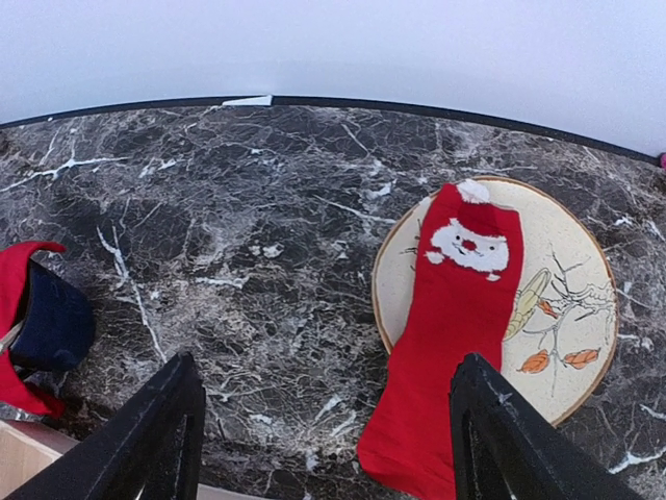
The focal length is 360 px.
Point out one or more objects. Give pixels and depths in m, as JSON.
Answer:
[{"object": "tan plate", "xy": [568, 311], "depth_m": 0.233}, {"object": "dark blue mug", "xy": [52, 322], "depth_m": 0.214}, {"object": "marble table", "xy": [260, 208], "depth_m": 0.306}]

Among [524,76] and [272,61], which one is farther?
[272,61]

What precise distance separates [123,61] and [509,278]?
1.582 ft

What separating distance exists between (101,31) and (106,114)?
117 mm

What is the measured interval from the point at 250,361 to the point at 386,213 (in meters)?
0.162

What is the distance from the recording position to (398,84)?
0.352m

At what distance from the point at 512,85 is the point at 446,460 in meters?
0.352

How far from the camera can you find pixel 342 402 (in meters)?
0.234

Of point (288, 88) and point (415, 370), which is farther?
point (288, 88)

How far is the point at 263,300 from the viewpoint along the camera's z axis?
27.1 centimetres

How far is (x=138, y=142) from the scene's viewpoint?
1.186ft

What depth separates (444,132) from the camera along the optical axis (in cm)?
32.8

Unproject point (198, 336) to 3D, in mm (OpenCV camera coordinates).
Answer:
(-97, 67, 262)

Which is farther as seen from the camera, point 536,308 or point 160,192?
point 160,192

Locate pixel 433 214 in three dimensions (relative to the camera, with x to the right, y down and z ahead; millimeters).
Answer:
(84, -28, 262)

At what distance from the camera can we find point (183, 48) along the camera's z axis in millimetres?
339

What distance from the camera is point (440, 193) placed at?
26.3 centimetres

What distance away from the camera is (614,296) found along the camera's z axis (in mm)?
217
